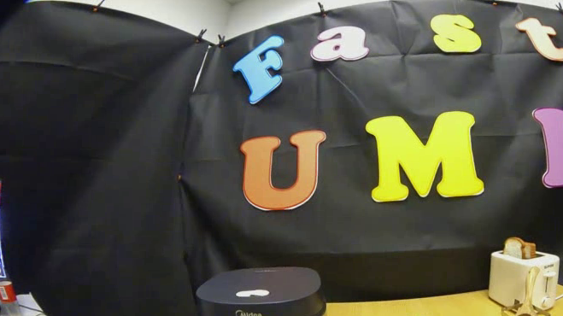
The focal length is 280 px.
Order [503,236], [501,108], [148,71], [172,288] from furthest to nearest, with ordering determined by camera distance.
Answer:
1. [148,71]
2. [172,288]
3. [501,108]
4. [503,236]

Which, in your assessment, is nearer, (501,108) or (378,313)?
(378,313)

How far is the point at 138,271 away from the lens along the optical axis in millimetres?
781

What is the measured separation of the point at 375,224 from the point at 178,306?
0.781 meters

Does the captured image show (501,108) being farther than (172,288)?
No

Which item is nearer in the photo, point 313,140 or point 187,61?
point 313,140

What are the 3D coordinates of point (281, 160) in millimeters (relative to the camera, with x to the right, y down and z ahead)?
(0, 11, 899)

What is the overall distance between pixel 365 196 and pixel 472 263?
1.280ft

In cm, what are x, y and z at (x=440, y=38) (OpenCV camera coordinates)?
(49.1, -50.5, 73.8)

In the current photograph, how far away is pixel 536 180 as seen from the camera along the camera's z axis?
0.499 meters

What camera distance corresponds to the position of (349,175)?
0.781 metres

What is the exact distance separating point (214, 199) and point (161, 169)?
0.882ft

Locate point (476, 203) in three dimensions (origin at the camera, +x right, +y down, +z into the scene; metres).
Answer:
(0.519, 0.120, 0.582)

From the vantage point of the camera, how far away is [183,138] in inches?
43.25

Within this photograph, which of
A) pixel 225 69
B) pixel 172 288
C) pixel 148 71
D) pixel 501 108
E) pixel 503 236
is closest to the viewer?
pixel 503 236

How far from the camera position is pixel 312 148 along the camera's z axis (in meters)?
0.866

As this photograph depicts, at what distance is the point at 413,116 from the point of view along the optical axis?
726mm

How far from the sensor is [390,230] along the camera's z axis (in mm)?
682

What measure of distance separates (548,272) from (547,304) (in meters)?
0.087

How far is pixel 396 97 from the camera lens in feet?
2.518

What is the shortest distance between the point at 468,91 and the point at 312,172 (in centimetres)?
56.8

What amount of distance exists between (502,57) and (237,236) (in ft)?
3.660

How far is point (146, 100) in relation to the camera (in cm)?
100.5
